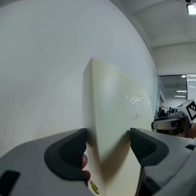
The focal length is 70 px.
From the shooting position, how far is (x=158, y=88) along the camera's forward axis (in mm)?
1590

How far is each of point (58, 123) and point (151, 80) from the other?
169.3cm

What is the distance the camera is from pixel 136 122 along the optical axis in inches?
4.27

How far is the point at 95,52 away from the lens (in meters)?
0.409

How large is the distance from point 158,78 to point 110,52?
2186 millimetres

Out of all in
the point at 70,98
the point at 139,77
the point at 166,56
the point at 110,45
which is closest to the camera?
the point at 70,98

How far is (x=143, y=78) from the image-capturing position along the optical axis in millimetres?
905

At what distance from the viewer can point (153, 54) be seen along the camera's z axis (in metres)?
1.717

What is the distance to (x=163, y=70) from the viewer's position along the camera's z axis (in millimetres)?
1538

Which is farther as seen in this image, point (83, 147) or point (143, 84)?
point (143, 84)

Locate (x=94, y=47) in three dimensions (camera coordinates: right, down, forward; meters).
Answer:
(-0.036, -0.336, 0.401)

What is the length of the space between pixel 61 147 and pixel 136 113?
0.397 feet

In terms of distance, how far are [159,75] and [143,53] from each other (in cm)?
147.8

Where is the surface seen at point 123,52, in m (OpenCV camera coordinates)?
(0.244, -0.457, 0.576)

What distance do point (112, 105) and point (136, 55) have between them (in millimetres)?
1005

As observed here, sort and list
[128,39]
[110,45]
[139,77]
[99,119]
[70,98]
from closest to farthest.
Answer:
[99,119] < [70,98] < [110,45] < [128,39] < [139,77]

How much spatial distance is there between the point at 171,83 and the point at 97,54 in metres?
6.989

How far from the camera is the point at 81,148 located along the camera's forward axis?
0.257ft

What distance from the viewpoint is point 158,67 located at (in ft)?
5.439

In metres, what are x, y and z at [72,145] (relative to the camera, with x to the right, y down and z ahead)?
(-0.027, 0.049, 0.063)

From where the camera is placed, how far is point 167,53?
1298 millimetres

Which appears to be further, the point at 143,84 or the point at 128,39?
the point at 143,84

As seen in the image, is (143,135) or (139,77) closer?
(143,135)
